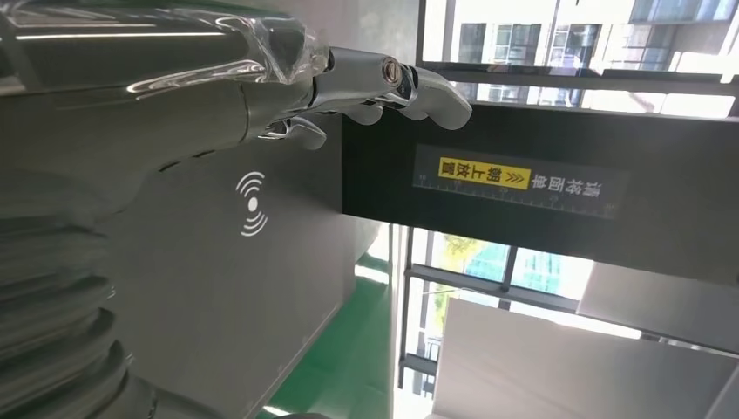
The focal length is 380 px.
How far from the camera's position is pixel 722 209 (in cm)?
32.2

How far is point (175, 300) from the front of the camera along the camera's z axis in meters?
0.260

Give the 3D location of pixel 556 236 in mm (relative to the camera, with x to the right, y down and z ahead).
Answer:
(191, 25, 385)

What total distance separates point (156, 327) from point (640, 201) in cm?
41.2

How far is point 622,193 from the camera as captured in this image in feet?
1.135

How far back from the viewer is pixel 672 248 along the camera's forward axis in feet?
1.135

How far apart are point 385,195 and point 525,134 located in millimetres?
167

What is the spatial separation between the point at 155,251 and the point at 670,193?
1.373ft

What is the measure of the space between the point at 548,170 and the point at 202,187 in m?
0.312

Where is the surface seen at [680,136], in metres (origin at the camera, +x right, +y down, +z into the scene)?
(0.263, -0.065, 0.316)

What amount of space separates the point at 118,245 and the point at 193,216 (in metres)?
0.056

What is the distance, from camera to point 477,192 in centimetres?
40.7

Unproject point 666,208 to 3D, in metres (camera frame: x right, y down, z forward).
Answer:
(0.268, -0.004, 0.337)

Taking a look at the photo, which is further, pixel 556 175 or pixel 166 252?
pixel 556 175

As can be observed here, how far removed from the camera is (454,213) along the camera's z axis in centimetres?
42.6

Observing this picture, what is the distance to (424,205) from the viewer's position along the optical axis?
0.437m

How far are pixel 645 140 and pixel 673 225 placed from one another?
0.279 feet

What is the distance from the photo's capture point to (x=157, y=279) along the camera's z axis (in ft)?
0.795

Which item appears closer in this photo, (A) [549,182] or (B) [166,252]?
(B) [166,252]

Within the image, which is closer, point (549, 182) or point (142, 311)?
point (142, 311)

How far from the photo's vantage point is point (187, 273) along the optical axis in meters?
0.266
